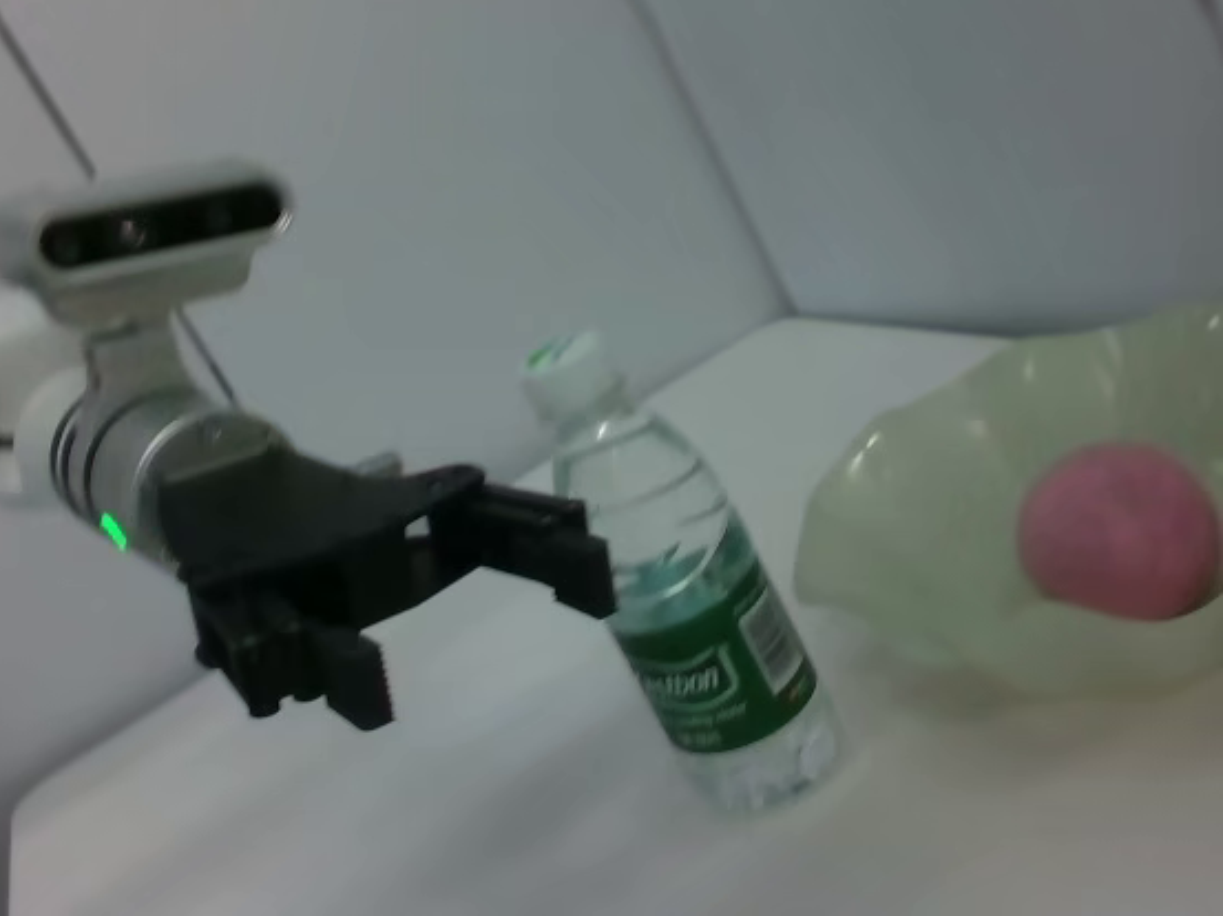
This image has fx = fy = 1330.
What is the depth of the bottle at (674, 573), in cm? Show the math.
Real size ≈ 17.8 cm
Opposite edges: (557, 344), (790, 799)
Size in the image = √((790 - 557)² + (799 - 344)²) = 511 px
Depth = focal length × real size / size in the image = 1330 × 17.8 / 511 = 46.3 cm
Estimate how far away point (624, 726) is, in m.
0.560
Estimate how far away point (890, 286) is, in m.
0.830
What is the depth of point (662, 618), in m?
0.446
